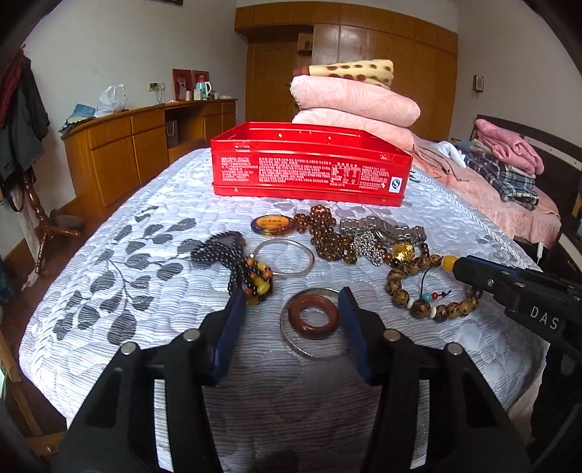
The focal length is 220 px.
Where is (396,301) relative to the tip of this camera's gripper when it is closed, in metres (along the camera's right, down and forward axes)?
(0.068, 0.006, 0.000)

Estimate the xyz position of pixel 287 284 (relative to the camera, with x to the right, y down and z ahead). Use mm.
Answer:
(-4, 30, 147)

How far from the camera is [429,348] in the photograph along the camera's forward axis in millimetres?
68

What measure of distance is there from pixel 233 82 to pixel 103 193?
3.068 m

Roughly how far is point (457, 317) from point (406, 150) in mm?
1084

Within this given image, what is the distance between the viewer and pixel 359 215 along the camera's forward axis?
0.238 m

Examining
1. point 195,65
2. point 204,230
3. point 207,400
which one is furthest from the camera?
point 195,65

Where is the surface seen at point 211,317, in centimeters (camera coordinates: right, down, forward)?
(-3.5, 3.4, 8.8)

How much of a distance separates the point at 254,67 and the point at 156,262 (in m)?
4.472

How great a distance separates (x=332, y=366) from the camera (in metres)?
0.098

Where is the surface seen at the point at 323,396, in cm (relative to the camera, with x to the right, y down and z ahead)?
(1.4, 7.3, 8.4)

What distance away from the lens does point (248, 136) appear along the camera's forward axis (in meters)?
0.415

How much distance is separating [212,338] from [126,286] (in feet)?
0.344

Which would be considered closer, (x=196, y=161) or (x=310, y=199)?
(x=310, y=199)

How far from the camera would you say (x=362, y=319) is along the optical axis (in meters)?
0.088

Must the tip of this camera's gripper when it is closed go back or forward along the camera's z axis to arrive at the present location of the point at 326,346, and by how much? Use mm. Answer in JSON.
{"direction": "back", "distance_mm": 22}

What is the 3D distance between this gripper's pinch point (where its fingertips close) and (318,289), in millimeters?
19

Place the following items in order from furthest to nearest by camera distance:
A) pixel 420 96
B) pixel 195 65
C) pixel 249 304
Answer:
pixel 420 96, pixel 195 65, pixel 249 304

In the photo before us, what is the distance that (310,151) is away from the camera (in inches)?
8.98

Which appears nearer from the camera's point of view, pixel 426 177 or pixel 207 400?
pixel 207 400

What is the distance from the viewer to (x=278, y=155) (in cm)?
23.1

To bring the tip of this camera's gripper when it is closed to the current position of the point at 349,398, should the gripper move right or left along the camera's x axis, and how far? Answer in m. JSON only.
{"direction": "right", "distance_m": 0.027}

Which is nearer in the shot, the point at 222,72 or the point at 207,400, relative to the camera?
the point at 207,400

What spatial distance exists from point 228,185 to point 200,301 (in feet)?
0.525

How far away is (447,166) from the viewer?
2.566 feet

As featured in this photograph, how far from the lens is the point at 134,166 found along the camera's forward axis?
1.286 metres

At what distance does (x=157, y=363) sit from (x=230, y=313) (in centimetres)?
4.0
